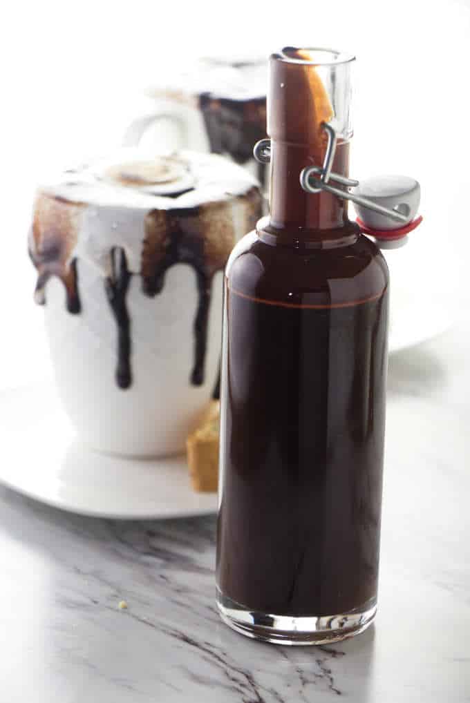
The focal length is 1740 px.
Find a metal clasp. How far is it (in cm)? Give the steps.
Pixel: (327, 176)
Edges: (264, 139), (406, 222)
Span in pixels = √((406 - 264)² + (222 - 139)²) = 164 px
True span ≈ 5.4 cm
Distance from the camera = focal length × true span / span in pixels = 1740 × 5.4 / 164 = 57.3 cm
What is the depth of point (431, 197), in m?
1.116
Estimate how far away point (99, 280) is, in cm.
68.7
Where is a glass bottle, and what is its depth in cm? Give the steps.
Pixel: (301, 385)
Edges: (297, 642), (309, 52)
Span in pixels = √((309 - 297)² + (642 - 52)²) = 590 px
True span ≈ 20.0 cm
Distance from the camera = focal length × true span / span in pixels = 1740 × 20.0 / 590 = 59.0 cm
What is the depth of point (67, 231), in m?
0.686
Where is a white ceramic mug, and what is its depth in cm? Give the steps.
Pixel: (156, 318)
Edges: (118, 454), (154, 158)
Span in pixels = √((154 - 118)² + (454 - 158)²) = 298 px
True span ≈ 11.9 cm
Distance from the camera = focal length × true span / span in pixels = 1740 × 11.9 / 298 = 69.5 cm
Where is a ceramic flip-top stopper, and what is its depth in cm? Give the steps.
Pixel: (392, 200)
Edges: (386, 247), (390, 176)
Span in pixels = √((390 - 386)² + (247 - 176)²) = 71 px
True span ≈ 2.4 cm
Distance from the camera = focal length × true span / span in pixels = 1740 × 2.4 / 71 = 58.8 cm
